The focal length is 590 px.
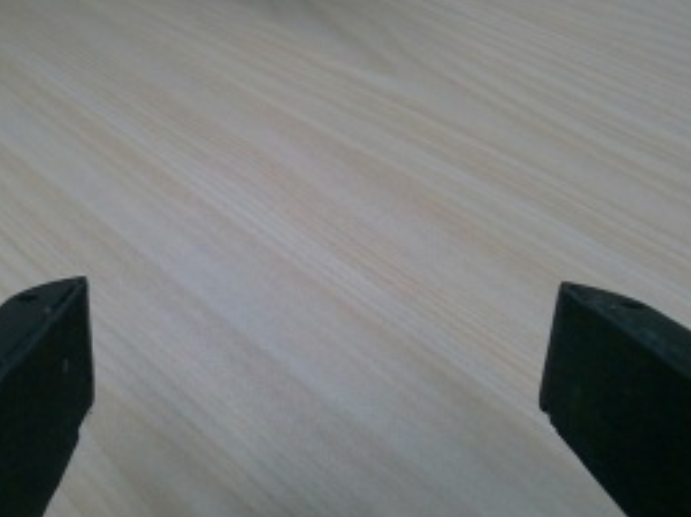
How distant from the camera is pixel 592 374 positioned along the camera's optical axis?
92 mm

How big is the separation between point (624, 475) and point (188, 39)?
0.706 ft

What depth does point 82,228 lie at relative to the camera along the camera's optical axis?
6.58 inches

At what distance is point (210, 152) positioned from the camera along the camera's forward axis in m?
0.196

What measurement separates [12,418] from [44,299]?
0.021 m

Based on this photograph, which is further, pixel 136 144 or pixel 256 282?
pixel 136 144

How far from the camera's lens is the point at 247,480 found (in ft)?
0.437

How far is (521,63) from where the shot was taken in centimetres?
26.1

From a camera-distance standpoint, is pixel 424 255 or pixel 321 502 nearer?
pixel 321 502

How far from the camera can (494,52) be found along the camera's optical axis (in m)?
0.263

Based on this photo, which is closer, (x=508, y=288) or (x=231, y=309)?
(x=231, y=309)

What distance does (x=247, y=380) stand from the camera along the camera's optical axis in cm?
14.8

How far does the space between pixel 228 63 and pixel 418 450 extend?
16.1cm

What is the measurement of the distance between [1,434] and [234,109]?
16.7 cm

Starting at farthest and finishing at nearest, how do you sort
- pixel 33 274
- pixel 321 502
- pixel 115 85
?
1. pixel 115 85
2. pixel 33 274
3. pixel 321 502

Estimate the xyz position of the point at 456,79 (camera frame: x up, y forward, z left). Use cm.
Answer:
(7.2, 24.6, -4.3)

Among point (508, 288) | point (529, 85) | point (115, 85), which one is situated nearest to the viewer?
point (508, 288)

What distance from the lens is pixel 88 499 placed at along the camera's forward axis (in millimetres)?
123

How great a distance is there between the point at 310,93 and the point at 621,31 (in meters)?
0.159

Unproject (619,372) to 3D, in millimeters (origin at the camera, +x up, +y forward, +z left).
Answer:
(-16, 87, -37)

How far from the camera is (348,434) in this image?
145 mm

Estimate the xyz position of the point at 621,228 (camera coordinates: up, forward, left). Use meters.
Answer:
(0.010, 0.208, -0.089)

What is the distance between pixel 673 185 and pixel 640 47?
0.091m
